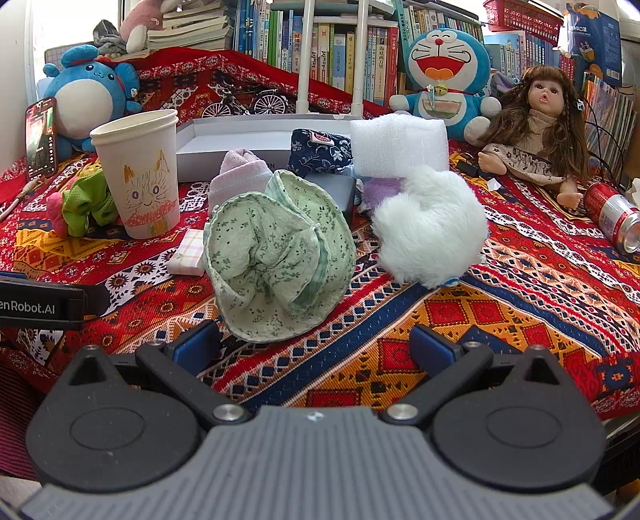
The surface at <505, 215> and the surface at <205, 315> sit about 31.0 cm from each other.
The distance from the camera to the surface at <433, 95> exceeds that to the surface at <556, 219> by 17.5 cm.
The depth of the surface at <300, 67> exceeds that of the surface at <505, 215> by 22.8 cm.
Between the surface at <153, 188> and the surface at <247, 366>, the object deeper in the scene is the surface at <153, 188>.
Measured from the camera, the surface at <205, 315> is 16.1 cm away.
